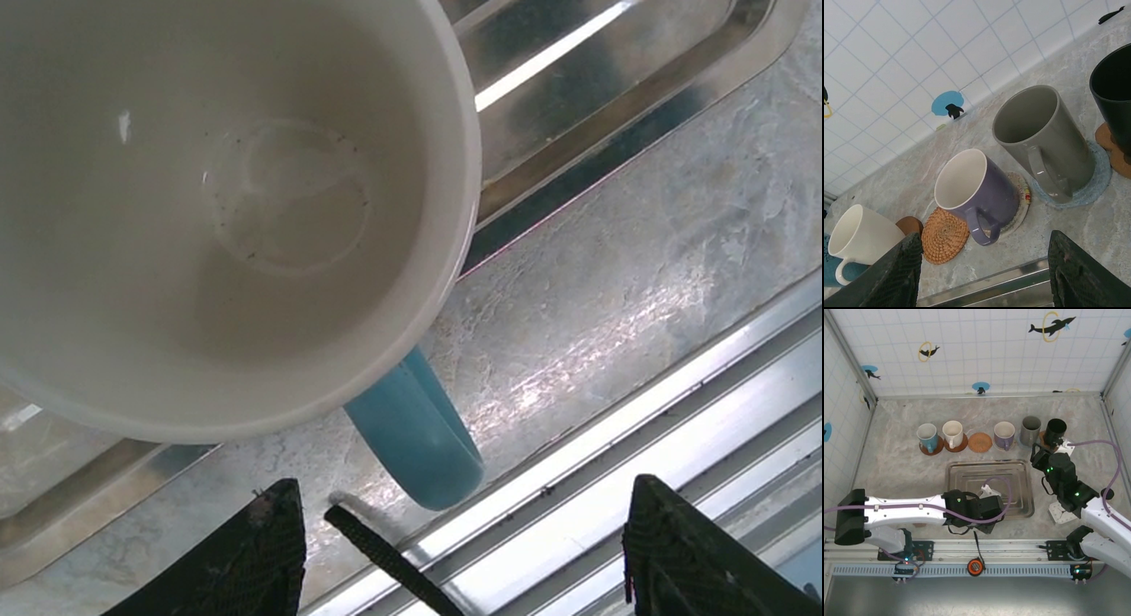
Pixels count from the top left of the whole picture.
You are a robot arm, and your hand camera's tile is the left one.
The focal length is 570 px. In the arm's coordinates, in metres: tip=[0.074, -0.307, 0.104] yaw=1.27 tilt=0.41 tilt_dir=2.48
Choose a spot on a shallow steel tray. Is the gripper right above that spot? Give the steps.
Shallow steel tray: pixel (648, 63)
Spot straight below the gripper: (459, 493)
Error right in the picture ≈ 0.078 m
Error up in the picture ≈ 0.106 m
Picture right, in the arm's axes = (cos(yaw), sin(yaw)) = (cos(1.27), sin(1.27)) = (0.296, 0.955)
Picture up, in the arm's axes = (-sin(yaw), cos(yaw)) = (-0.955, 0.296)
Move = error right × picture right + error up × picture up = 0.078 × (0.296, 0.955) + 0.106 × (-0.955, 0.296) = (-0.078, 0.106) m
Goal = tip + move = (0.074, -0.307) + (-0.078, 0.106) = (-0.004, -0.201) m
Distance to move = √((-0.078)² + 0.106²) = 0.132 m
Lined up (within 0.02 m)? 0.132 ≥ 0.02, so no
